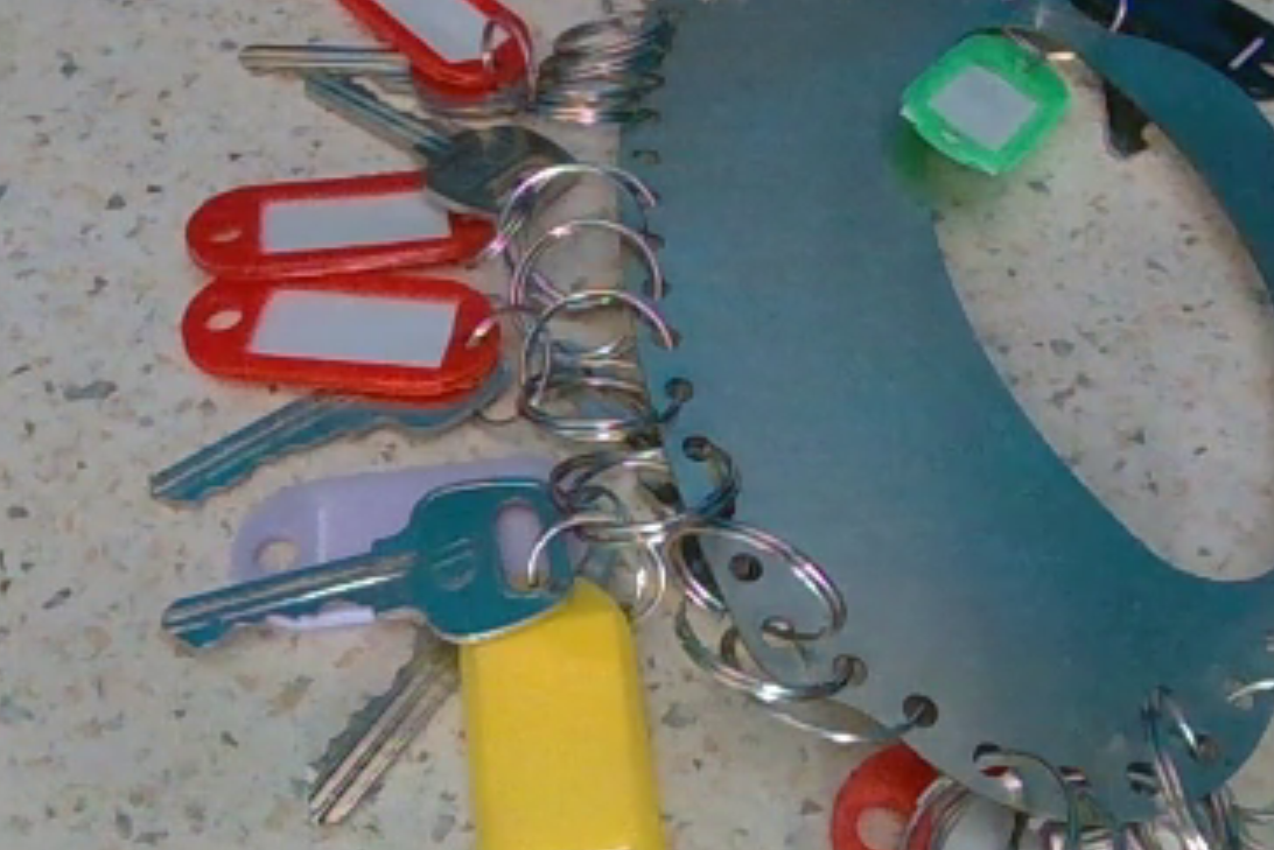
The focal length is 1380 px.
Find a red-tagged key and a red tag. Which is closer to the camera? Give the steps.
Red-tagged key: at (323, 229), depth ≈ 22.2 cm
Red tag: at (456, 36), depth ≈ 25.2 cm
Comparison: 22.2 < 25.2
Closer to the camera: red-tagged key
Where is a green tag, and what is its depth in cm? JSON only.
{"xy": [985, 106], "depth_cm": 23.1}
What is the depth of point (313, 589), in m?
0.18
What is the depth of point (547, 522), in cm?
18.7
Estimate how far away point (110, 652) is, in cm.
17.7
